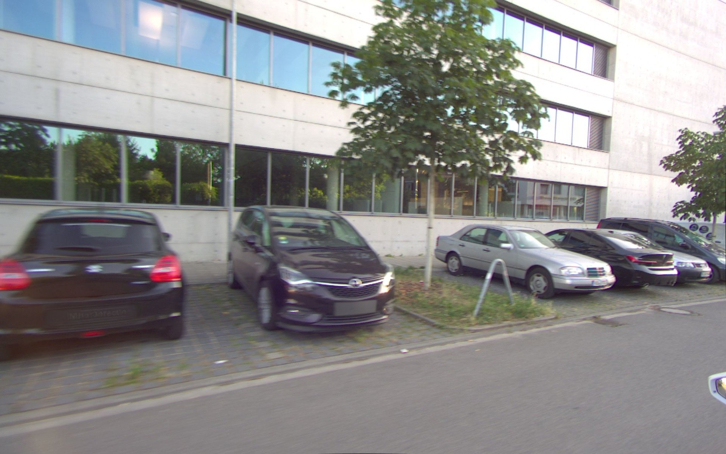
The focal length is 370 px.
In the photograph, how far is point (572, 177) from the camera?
1825cm

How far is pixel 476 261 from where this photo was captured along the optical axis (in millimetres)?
9424

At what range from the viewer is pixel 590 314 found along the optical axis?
21.9 ft

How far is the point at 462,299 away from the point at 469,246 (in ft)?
10.2

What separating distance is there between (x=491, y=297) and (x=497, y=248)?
89.2 inches

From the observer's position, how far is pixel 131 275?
12.7ft

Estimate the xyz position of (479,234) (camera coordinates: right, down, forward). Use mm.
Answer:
(3290, 123, 10744)

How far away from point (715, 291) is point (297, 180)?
15.8 metres

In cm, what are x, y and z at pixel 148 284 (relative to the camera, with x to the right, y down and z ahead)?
(-233, 56, 399)

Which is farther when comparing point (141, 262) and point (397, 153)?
point (397, 153)

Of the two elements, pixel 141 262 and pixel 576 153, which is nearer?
pixel 141 262

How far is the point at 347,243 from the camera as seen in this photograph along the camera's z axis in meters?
6.28

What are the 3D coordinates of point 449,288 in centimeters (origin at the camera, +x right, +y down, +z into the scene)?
(167, 112, 741)

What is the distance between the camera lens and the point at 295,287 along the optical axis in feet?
14.3

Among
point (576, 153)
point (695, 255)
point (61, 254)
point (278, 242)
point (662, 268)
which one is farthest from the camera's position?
point (576, 153)

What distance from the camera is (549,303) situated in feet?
24.0

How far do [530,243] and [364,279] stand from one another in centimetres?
550

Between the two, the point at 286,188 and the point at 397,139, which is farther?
the point at 286,188

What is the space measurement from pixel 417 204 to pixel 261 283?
126 ft

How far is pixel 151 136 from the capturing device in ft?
31.8

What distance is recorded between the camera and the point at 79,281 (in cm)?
362

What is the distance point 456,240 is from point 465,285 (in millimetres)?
2062

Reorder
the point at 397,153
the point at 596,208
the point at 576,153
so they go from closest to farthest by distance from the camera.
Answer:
1. the point at 397,153
2. the point at 576,153
3. the point at 596,208
